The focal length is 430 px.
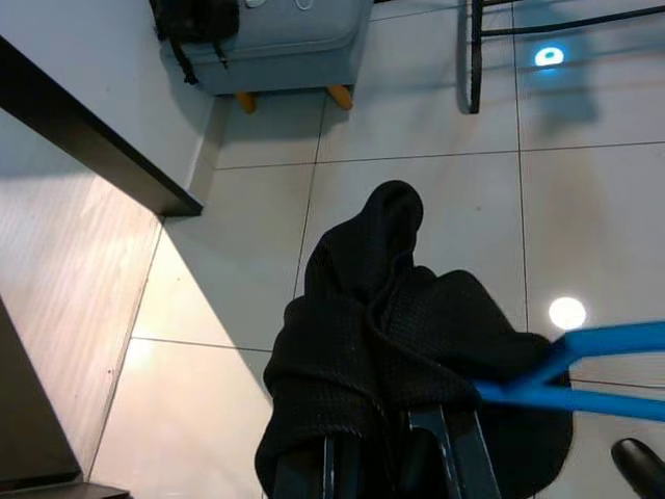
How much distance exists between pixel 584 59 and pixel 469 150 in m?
0.392

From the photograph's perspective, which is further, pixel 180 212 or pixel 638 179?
pixel 180 212

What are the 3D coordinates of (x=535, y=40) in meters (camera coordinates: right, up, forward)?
(0.551, 0.578, 1.167)

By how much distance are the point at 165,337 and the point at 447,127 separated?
0.934m

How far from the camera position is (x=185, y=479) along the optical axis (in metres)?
0.967

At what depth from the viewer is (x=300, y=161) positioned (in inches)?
47.72

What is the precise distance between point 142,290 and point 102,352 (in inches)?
7.67

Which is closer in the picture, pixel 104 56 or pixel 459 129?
pixel 104 56

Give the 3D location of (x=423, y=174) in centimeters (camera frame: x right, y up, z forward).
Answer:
(22.6, 19.5, 110.4)

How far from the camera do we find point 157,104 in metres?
1.073

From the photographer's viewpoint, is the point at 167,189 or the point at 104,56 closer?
the point at 104,56

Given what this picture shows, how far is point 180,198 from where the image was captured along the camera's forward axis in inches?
45.43

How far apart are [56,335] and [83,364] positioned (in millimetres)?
144

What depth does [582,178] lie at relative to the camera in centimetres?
100.5

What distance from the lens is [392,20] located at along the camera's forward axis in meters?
1.321

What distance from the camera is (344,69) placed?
1.027 meters

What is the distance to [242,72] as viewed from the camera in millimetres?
1073

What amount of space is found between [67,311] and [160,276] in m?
0.312

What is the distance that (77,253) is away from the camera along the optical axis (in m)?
1.302

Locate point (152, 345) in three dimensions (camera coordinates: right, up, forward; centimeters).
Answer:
(-48.8, -25.6, 112.1)

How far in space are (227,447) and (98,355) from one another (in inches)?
18.42
